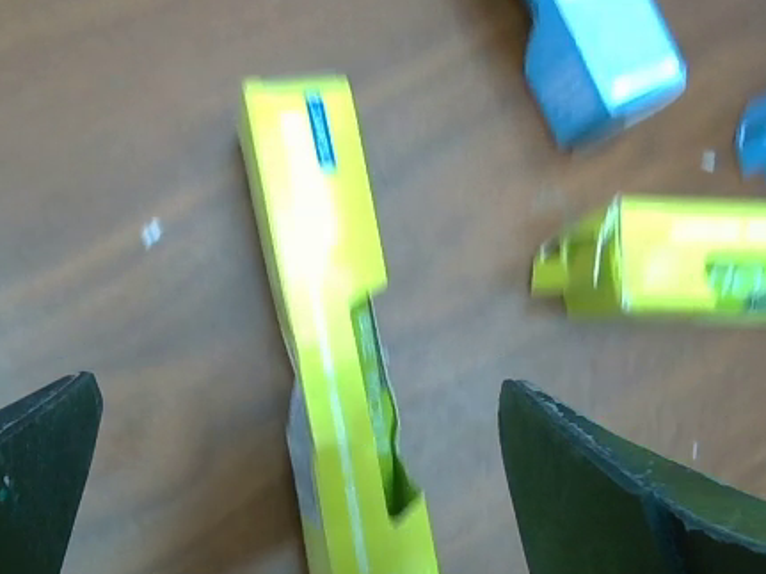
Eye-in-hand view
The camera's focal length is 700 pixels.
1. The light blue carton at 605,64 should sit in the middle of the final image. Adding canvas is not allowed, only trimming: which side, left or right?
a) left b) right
a) left
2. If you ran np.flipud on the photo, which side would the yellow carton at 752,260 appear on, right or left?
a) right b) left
a) right
